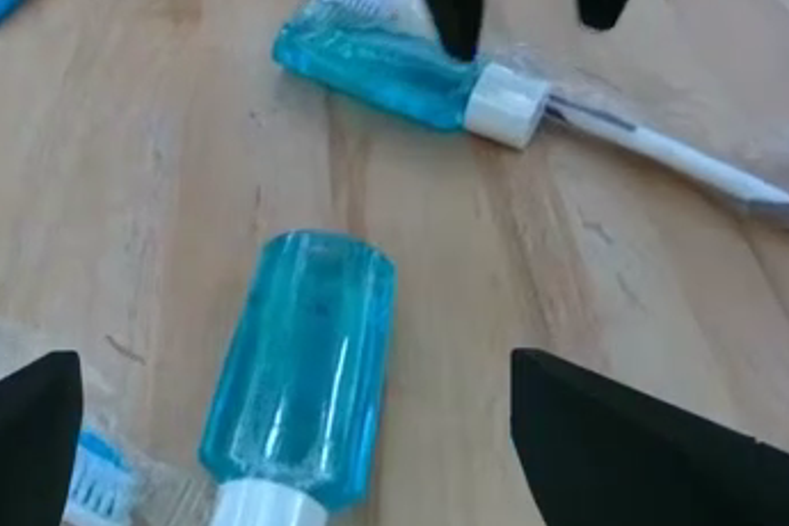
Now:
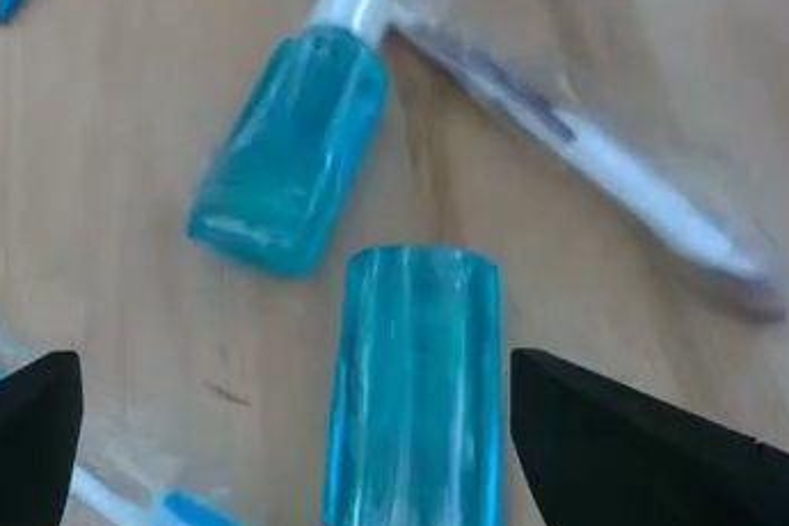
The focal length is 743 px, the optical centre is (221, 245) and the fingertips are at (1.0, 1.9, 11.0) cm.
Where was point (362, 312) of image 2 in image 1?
[268, 279]
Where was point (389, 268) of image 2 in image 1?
[297, 247]
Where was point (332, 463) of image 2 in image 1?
[220, 396]
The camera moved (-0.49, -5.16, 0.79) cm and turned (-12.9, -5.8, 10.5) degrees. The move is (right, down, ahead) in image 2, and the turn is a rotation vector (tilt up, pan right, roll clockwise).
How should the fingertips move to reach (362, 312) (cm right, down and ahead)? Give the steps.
Same point in image 1: (268, 279)
Lens distortion: small
Corrected for the turn = (268, 279) rotated by (12.9, 5.8, -10.5) degrees = (336, 94)
Parallax in y = 94 - 312 = -218 px
Pixels from centre = 94 - 245 = -151 px
Depth = (focal length * move down - pixels from centre * move ahead) / parallax = (743 * (-5.16) - (-151) * 0.79) / (-218) = (-3833.88 - (-119.29)) / (-218) = -3714.59 / (-218) = 17.0 cm
Right of the camera = (x - centre x) * depth / focal length = (362 - 221) * 17.0 / 743 = 3.2 cm
Down from the camera = (y - centre y) * depth / focal length = (312 - 245) * 17.0 / 743 = 1.5 cm
Offset = (right, down, depth) - fingertips = (3.2, 1.5, 17.0) - (1.0, 1.9, 11.0) = (2.2, -0.4, 6.0) cm
Between the fingers? no
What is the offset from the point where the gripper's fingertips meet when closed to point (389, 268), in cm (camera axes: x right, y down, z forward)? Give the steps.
Same point in image 1: (297, 247)
Lens distortion: small
Corrected for the turn = (297, 247) rotated by (12.9, 5.8, -10.5) degrees = (360, 55)
Parallax in y = 55 - 268 = -213 px
Pixels from centre = 55 - 245 = -190 px
Depth = (focal length * move down - pixels from centre * move ahead) / parallax = (743 * (-5.16) - (-190) * 0.79) / (-213) = (-3833.88 - (-150.1)) / (-213) = -3683.78 / (-213) = 17.3 cm
Right of the camera = (x - centre x) * depth / focal length = (389 - 221) * 17.3 / 743 = 3.9 cm
Down from the camera = (y - centre y) * depth / focal length = (268 - 245) * 17.3 / 743 = 0.5 cm
Offset = (right, down, depth) - fingertips = (3.9, 0.5, 17.3) - (1.0, 1.9, 11.0) = (2.9, -1.4, 6.3) cm
Between the fingers? no
